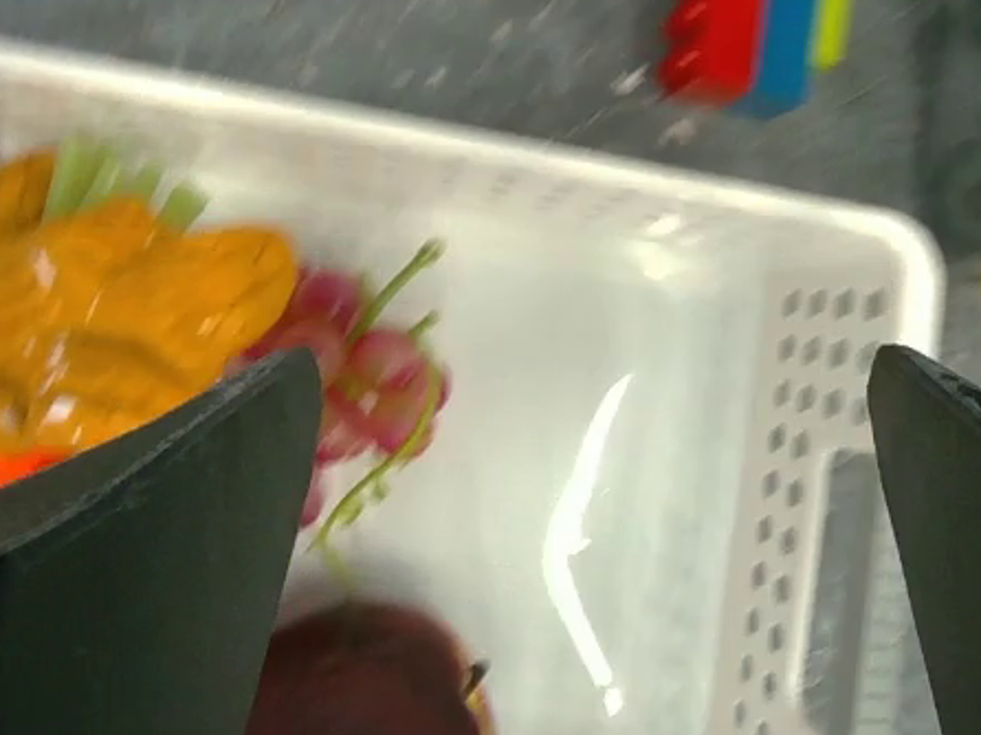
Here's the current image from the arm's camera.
(1) If you slide a card upward over the picture from the bottom, which of the maroon fruit at pixel column 364, row 703 or the orange carrot at pixel column 34, row 306 disappears sooner?
Solution: the maroon fruit
(2) Nudge the orange carrot at pixel column 34, row 306 a little leftward in the picture: are the maroon fruit at pixel column 364, row 703 and the orange carrot at pixel column 34, row 306 then further apart or closer together?
Solution: further apart
(3) Sliding the camera sideways to get the orange carrot at pixel column 34, row 306 out of the shot quickest, which way should it move, right or left?
Solution: right
(4) Which side of the gripper, from the camera's view, would a correct description put the maroon fruit at pixel column 364, row 703 on, right or left?
Solution: left
(5) When handing tools across in bottom-to-top image order, which of the orange carrot at pixel column 34, row 306 or the maroon fruit at pixel column 364, row 703 passes over last?
Solution: the orange carrot
